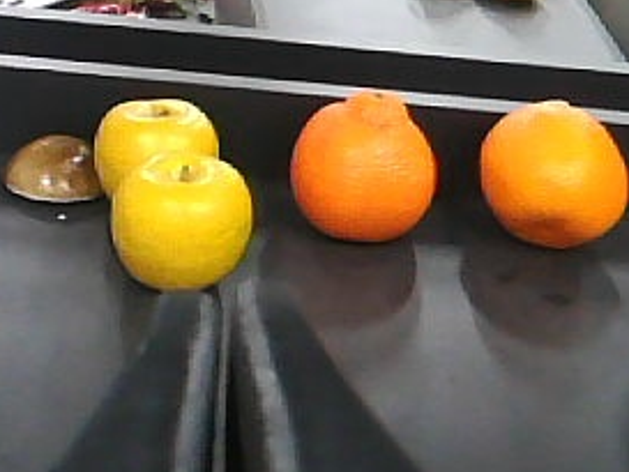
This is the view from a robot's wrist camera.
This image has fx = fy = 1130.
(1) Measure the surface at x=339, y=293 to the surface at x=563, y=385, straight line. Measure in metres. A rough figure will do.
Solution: approximately 0.14 m
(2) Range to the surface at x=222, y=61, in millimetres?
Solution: approximately 895 mm
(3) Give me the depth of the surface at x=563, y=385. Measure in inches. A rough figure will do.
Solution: approximately 26 in
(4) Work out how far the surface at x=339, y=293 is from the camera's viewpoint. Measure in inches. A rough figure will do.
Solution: approximately 28 in
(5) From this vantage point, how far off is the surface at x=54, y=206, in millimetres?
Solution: approximately 745 mm
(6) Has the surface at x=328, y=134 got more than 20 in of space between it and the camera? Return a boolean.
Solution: true
